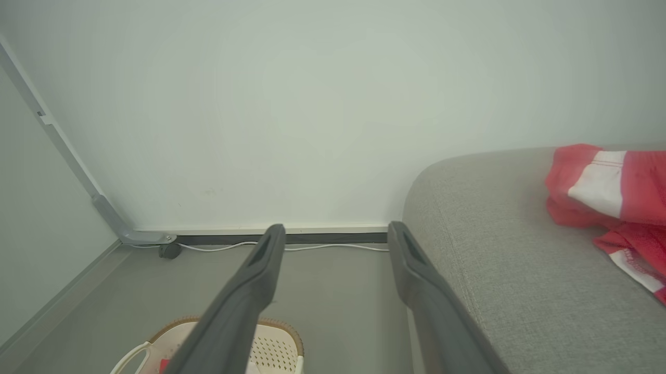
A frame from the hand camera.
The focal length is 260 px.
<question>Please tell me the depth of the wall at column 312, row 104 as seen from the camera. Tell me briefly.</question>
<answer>The z-distance from the camera to the wall at column 312, row 104 is 59.4 centimeters.</answer>
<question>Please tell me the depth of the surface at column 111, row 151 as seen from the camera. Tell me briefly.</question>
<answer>The z-distance from the camera to the surface at column 111, row 151 is 74.0 centimeters.</answer>
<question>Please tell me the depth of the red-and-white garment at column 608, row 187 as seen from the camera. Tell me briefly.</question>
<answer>The z-distance from the camera to the red-and-white garment at column 608, row 187 is 20.1 centimeters.</answer>
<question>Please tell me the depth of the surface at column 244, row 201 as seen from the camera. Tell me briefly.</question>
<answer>The z-distance from the camera to the surface at column 244, row 201 is 79.0 centimeters.</answer>
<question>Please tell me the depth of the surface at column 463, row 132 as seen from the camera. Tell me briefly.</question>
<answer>The z-distance from the camera to the surface at column 463, row 132 is 58.9 centimeters.</answer>
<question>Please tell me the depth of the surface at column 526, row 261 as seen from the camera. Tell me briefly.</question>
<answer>The z-distance from the camera to the surface at column 526, row 261 is 23.9 centimeters.</answer>
